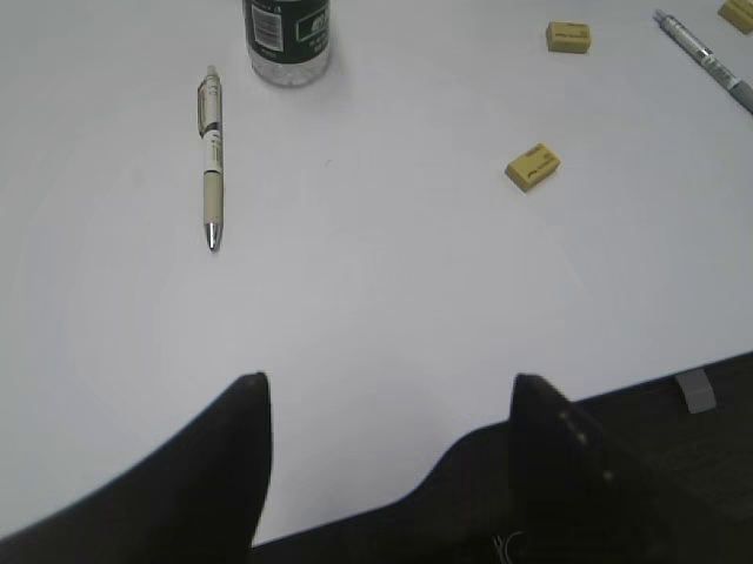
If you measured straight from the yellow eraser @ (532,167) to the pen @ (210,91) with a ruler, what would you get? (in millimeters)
~232 mm

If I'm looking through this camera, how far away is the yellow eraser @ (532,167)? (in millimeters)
Maybe 403 mm.

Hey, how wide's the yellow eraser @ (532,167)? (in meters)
Probably around 0.022 m.

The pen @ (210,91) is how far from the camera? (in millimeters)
The camera is 408 mm from the pen @ (210,91).

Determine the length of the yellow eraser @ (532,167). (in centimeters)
About 3.5 cm.

